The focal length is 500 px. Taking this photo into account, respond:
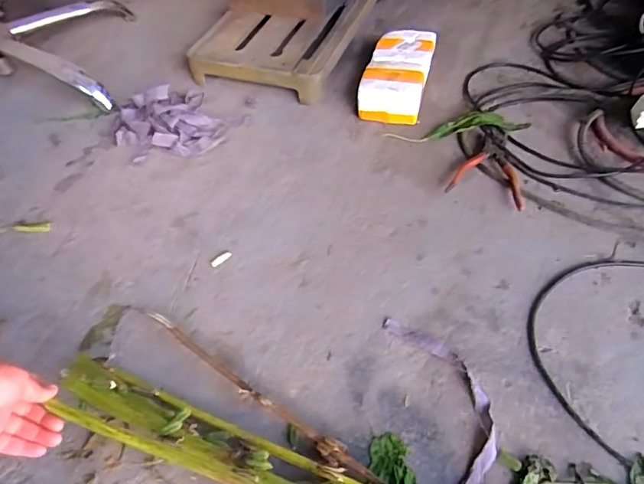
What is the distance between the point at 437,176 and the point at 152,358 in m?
0.553

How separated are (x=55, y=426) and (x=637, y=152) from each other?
99.7 cm

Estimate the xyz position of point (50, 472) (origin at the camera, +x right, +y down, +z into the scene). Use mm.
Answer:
(-325, 275, 601)

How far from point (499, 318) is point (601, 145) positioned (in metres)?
0.447

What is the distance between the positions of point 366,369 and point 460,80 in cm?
68.9

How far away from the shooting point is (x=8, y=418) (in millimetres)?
538

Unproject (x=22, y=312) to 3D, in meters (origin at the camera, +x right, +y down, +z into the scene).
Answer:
(-0.450, 0.105, 0.756)

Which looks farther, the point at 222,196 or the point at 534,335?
the point at 222,196

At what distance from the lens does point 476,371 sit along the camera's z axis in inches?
25.32

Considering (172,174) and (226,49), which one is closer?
(172,174)

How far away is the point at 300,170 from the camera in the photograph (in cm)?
91.6

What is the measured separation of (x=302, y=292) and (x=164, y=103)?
508 mm

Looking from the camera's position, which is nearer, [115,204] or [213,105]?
[115,204]

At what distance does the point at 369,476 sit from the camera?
1.817 ft

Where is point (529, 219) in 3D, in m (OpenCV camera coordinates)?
(0.333, -0.036, 0.808)

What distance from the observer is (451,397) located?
62.7 centimetres

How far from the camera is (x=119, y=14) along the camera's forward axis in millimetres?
1277

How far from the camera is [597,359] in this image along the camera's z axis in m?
0.652

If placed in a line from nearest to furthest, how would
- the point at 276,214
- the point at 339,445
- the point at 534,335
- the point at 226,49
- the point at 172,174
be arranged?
the point at 339,445 < the point at 534,335 < the point at 276,214 < the point at 172,174 < the point at 226,49

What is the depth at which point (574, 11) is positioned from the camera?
1209mm

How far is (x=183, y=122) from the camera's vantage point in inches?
38.09

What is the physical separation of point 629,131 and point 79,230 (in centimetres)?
98.6

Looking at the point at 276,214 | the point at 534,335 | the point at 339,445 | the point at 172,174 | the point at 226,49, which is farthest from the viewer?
the point at 226,49
